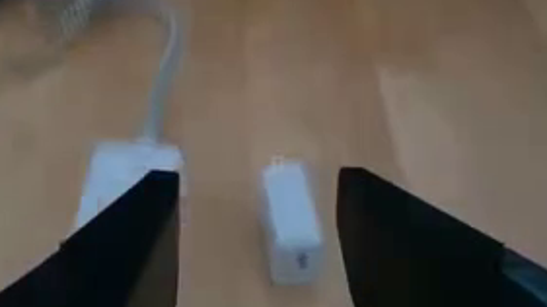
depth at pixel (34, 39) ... 17 in.
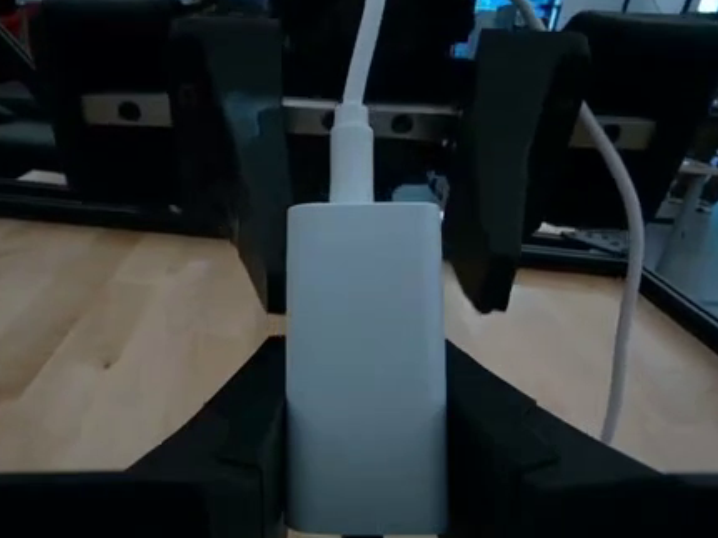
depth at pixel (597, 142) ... 6 in.
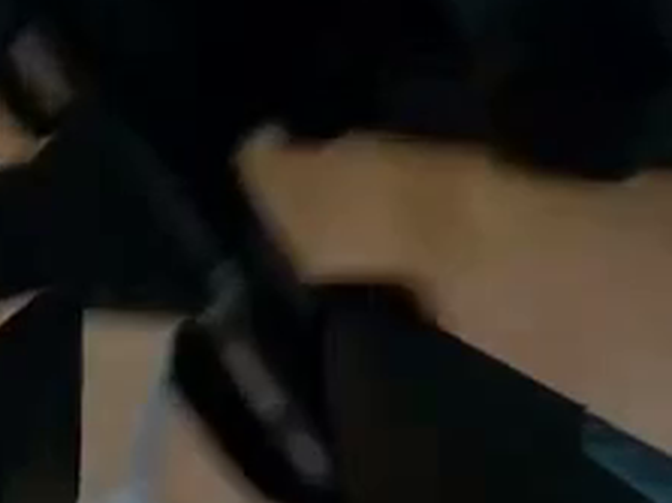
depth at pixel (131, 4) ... 5 in.
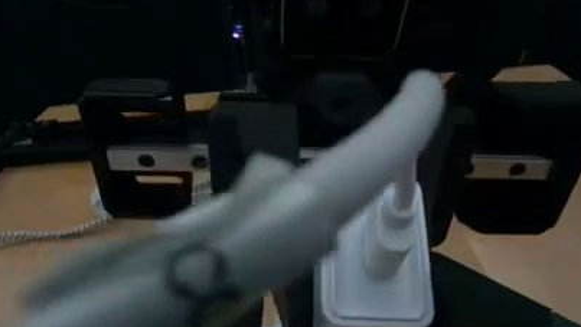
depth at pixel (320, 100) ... 7 in.
